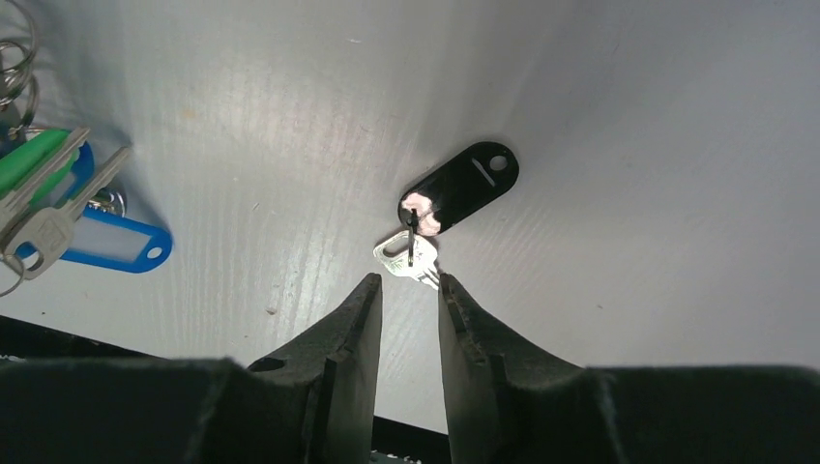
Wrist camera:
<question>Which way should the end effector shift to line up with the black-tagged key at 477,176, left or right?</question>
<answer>Right</answer>
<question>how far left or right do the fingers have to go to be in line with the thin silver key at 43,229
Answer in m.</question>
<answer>0.12m to the left</answer>
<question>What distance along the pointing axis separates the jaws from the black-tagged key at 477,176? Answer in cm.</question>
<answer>About 3cm</answer>
